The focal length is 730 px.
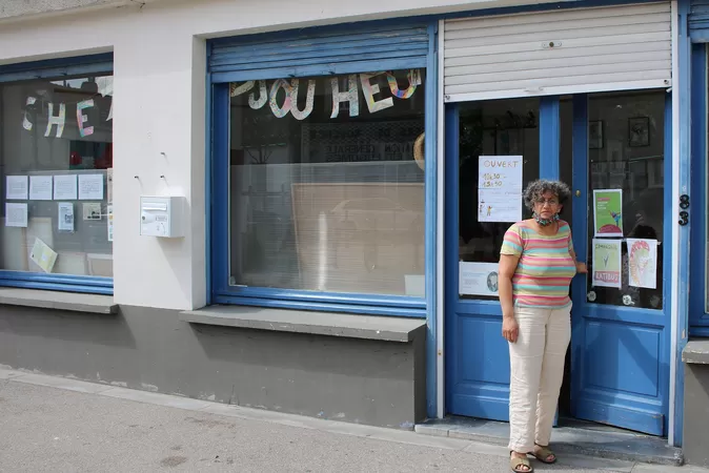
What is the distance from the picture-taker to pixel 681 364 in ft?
15.3

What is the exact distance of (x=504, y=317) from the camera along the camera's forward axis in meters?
4.55

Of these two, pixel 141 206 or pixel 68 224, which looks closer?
pixel 141 206

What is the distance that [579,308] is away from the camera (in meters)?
5.16

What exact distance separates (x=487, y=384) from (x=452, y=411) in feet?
1.16

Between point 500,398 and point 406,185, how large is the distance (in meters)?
1.78

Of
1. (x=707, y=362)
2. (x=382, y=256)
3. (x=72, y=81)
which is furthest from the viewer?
(x=72, y=81)

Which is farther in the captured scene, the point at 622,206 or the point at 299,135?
the point at 299,135

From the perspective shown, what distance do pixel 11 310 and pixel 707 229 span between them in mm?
6132

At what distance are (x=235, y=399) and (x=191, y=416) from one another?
0.42m

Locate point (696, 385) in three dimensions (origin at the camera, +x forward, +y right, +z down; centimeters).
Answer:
(452, 212, 92)

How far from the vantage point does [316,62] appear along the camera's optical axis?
19.3ft

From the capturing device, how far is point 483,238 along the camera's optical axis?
212 inches

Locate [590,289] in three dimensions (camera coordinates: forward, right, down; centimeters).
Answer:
(518, 167, 38)

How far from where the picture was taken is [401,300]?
568 centimetres

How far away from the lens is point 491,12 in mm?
5219

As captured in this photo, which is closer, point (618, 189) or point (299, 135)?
point (618, 189)

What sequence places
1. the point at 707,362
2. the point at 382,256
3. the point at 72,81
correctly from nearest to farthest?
1. the point at 707,362
2. the point at 382,256
3. the point at 72,81

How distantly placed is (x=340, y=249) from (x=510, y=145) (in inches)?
65.7

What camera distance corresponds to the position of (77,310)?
21.7ft

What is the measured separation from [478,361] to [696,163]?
2.02 m

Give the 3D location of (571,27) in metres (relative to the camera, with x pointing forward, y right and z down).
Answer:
(5.01, 1.49, -1.43)

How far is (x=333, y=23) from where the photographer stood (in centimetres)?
572
